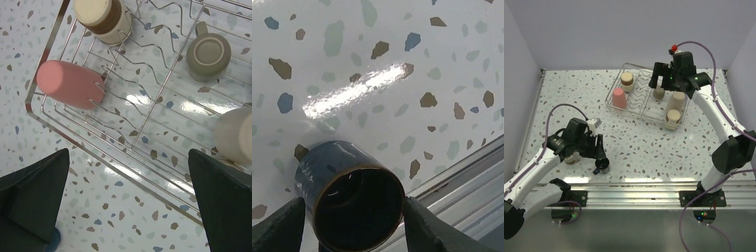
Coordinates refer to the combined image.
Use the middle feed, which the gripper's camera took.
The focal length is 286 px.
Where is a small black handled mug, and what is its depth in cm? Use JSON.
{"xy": [355, 208], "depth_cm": 22.4}
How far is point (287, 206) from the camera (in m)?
0.126
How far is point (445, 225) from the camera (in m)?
0.101
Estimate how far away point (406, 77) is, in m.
0.256
